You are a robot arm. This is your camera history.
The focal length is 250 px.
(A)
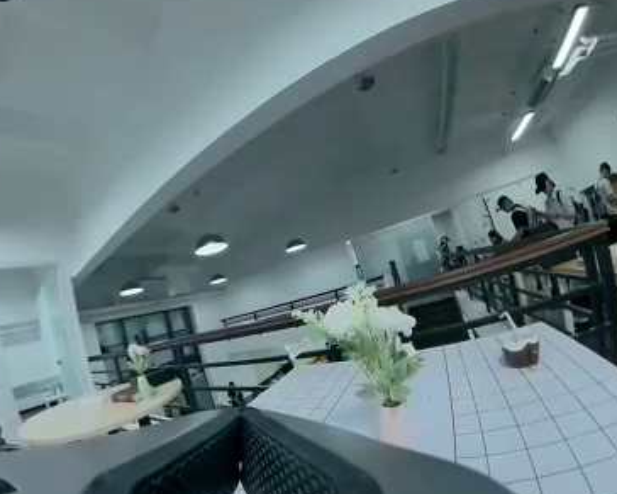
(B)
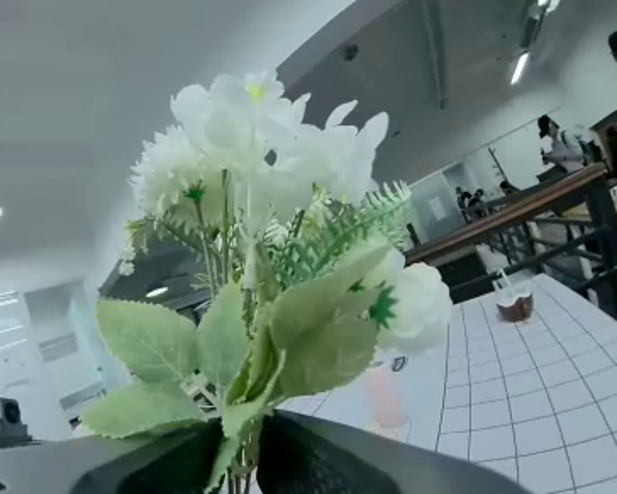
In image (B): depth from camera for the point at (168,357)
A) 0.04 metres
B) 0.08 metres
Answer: B
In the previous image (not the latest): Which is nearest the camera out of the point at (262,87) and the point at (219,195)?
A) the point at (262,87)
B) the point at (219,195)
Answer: A
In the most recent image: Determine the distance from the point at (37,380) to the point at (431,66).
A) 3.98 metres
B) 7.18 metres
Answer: B
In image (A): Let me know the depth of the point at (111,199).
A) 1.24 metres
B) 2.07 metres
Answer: B
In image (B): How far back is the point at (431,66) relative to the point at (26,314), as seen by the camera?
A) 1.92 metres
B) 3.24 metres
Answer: A
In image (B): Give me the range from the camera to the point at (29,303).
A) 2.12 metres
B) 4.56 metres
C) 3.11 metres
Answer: A
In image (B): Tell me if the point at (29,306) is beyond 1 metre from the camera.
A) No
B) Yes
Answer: B
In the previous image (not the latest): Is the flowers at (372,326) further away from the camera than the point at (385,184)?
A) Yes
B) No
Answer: B
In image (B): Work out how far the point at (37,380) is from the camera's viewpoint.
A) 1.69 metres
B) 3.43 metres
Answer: A
